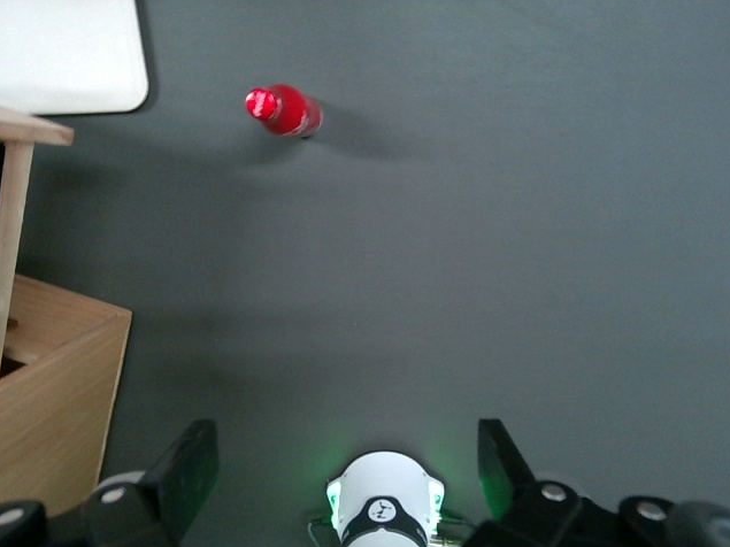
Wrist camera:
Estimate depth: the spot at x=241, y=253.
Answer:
627mm
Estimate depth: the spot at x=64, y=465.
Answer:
611mm
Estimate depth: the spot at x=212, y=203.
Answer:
610mm
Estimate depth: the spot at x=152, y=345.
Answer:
669mm
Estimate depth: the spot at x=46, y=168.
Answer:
608mm
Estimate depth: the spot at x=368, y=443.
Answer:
701mm
